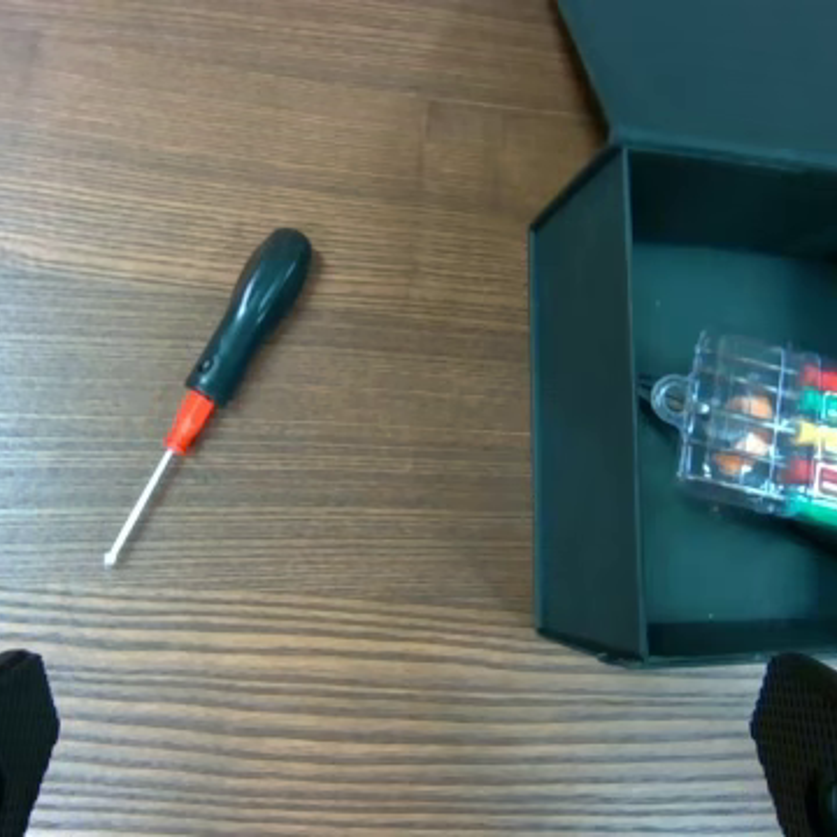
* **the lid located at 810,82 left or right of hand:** right
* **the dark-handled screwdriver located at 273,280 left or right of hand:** left
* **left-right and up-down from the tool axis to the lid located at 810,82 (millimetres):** right 167, up 61
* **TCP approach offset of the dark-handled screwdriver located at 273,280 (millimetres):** 215
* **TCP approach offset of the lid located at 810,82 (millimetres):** 270
